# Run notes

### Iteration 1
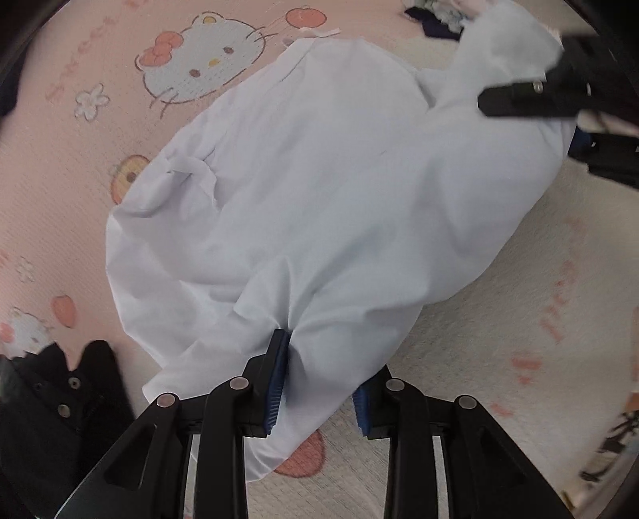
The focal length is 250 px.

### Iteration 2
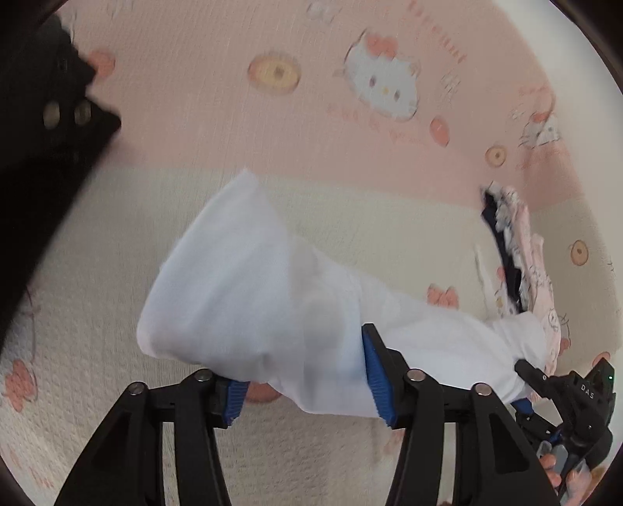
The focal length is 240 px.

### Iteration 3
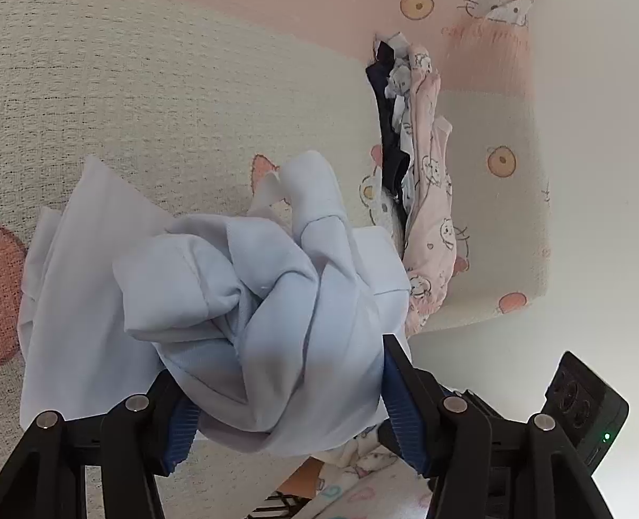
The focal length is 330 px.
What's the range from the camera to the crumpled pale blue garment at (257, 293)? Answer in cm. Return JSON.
{"value_cm": 8.9}
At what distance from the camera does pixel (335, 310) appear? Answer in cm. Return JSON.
{"value_cm": 9.1}
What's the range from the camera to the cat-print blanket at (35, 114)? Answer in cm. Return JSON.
{"value_cm": 8.8}
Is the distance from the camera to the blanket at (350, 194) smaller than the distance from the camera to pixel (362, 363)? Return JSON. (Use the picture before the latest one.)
{"value": false}
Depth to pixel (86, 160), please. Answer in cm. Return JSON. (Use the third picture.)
{"value_cm": 10.8}
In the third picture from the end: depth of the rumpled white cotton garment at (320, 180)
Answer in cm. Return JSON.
{"value_cm": 14.8}
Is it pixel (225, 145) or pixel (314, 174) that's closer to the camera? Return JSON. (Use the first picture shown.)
{"value": "pixel (314, 174)"}
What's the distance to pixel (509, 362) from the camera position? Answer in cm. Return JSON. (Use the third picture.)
{"value_cm": 69.1}
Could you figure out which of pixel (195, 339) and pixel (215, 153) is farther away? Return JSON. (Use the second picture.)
{"value": "pixel (215, 153)"}
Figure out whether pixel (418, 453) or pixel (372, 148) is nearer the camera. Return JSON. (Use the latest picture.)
{"value": "pixel (418, 453)"}
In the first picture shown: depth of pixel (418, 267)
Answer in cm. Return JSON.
{"value_cm": 9.4}
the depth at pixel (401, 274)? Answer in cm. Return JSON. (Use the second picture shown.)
{"value_cm": 22.9}
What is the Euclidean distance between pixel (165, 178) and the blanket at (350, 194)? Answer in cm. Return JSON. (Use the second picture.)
{"value_cm": 18.3}
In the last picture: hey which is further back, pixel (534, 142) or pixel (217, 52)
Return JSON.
{"value": "pixel (534, 142)"}
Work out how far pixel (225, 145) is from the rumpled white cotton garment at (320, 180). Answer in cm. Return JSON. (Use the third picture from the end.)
{"value_cm": 9.2}
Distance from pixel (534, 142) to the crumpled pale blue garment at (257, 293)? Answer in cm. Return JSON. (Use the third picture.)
{"value_cm": 64.9}
